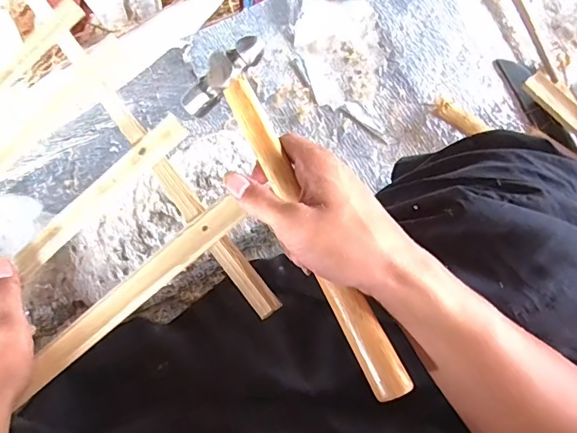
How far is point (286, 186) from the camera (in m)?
0.32
